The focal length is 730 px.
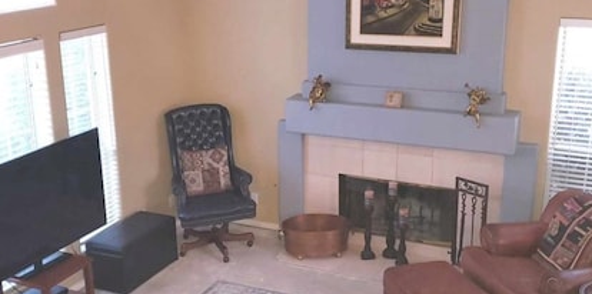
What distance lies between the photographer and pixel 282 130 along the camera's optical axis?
6.25 meters

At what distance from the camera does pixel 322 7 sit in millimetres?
5785

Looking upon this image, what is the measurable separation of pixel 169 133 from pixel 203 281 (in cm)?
136

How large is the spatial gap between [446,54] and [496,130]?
67 cm

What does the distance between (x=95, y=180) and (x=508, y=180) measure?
306 cm

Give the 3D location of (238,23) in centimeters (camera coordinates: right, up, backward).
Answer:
(-50, 106, -625)

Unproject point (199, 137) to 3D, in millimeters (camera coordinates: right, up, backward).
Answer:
(-841, 81, -6300)

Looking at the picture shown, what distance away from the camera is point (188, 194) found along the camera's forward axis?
6184 mm

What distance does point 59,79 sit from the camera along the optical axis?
505 centimetres

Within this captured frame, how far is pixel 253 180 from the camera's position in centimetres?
661

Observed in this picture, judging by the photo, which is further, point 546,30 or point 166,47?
point 166,47

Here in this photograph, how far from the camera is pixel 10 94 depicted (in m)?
4.68

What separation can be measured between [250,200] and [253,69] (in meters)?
1.14

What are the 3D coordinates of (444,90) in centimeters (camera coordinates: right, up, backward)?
(111, 42, -559)

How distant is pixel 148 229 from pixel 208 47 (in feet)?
5.81

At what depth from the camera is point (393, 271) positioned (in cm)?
479

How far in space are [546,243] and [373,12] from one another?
209cm

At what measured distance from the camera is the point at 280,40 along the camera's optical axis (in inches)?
241

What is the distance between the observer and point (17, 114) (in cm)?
477
